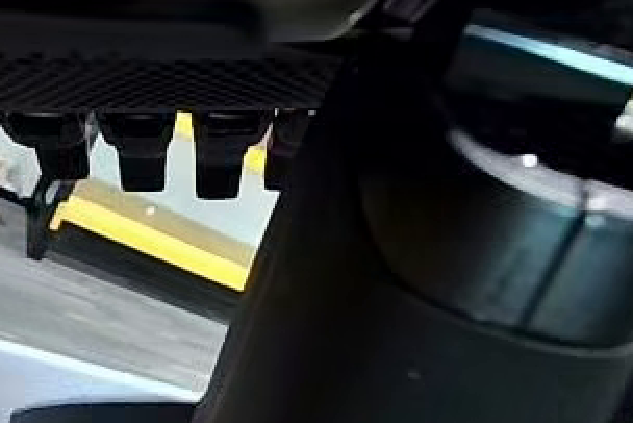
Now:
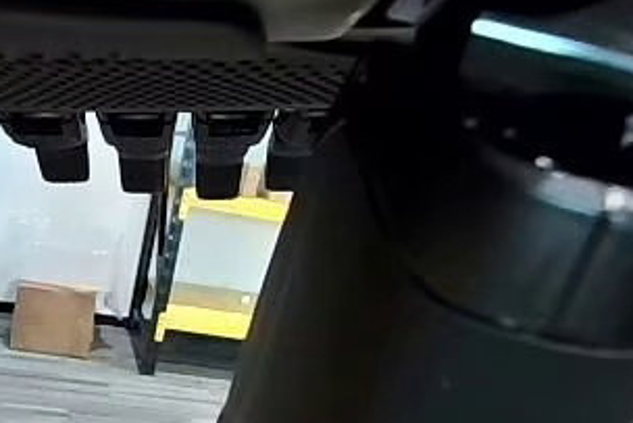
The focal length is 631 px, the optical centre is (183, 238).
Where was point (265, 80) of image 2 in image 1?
on the gripper
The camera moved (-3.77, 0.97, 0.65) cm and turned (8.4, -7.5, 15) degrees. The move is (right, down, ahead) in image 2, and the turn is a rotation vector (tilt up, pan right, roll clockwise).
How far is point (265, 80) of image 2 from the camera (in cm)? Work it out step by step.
Match in image 1: it moves with the camera, so can't triangulate
Depth ≈ 8.4 cm
